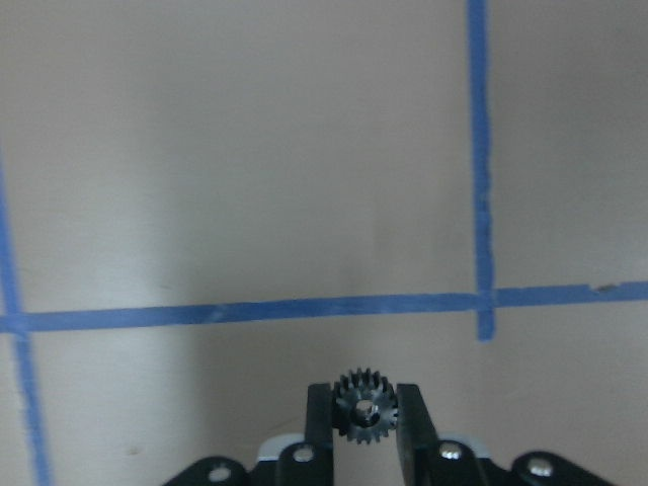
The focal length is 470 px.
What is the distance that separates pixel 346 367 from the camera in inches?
9.80

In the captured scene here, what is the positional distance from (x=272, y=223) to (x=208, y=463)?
145 millimetres

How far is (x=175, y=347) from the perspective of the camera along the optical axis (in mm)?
247

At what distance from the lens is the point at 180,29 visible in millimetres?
228

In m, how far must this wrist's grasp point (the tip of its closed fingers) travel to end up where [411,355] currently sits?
0.094

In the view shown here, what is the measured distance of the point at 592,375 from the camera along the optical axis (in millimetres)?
251

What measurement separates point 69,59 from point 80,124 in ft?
0.103

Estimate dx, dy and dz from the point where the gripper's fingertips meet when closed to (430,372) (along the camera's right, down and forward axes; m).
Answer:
(0.043, 0.010, 0.090)

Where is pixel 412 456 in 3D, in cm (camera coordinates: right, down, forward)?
(2.0, 5.0, 11.2)

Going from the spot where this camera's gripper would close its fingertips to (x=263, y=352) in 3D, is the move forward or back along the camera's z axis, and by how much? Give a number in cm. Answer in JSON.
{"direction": "forward", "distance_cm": 8.7}

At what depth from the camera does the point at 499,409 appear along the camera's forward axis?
25.3 cm

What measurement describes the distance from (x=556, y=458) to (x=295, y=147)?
0.175 metres

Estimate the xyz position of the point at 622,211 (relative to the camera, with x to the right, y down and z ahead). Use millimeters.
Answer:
(152, -17, 241)

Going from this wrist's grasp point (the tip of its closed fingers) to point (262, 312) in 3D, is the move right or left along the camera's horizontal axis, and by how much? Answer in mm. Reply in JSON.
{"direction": "left", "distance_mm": 46}

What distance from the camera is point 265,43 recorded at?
22.9 centimetres

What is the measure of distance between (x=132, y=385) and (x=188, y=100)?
0.151 m

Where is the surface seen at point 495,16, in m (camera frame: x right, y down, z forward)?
(0.083, -0.112, 0.229)

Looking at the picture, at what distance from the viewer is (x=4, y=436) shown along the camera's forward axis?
25.1 cm

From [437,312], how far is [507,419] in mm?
72

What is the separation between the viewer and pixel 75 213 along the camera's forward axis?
23.8 centimetres

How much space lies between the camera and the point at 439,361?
9.81 inches

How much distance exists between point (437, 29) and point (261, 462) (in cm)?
20.9
